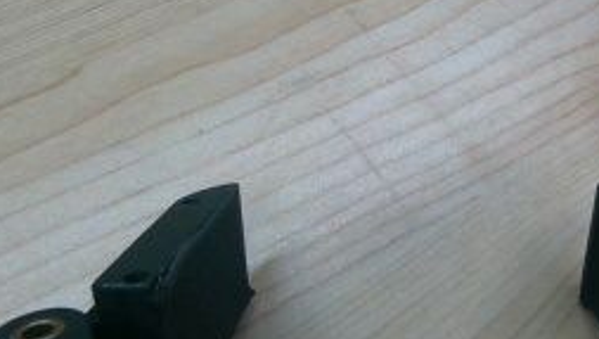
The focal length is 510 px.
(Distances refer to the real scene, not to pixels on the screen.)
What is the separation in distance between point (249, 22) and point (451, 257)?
0.277 feet

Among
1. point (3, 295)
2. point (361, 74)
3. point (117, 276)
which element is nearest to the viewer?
point (117, 276)

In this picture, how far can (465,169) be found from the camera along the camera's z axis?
4.47 inches

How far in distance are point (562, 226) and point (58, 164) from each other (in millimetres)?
115

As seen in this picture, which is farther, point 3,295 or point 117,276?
point 3,295

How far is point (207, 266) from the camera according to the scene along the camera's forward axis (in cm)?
7.7

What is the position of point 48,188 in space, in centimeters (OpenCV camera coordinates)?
(-5.6, 0.5, 12.4)

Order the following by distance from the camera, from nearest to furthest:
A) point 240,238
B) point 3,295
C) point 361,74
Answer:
point 240,238
point 3,295
point 361,74

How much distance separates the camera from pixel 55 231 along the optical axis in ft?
0.39

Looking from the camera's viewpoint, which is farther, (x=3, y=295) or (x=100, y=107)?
(x=100, y=107)

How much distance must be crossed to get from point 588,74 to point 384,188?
2.45 inches

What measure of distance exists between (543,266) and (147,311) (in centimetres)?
7.7

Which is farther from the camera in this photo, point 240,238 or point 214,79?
point 214,79

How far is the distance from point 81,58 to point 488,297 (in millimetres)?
118

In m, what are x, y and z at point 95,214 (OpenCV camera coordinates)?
(-0.044, 0.010, 0.119)

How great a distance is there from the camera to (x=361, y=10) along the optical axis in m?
0.14

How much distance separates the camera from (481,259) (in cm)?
10.2

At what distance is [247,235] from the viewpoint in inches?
4.39

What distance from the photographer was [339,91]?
5.10 inches

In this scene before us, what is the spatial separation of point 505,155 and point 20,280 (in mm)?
108

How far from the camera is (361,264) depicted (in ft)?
0.34

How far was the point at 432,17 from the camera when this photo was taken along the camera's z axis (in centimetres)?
13.9

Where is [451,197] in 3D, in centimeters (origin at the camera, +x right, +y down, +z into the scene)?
(3.4, 0.6, 11.0)
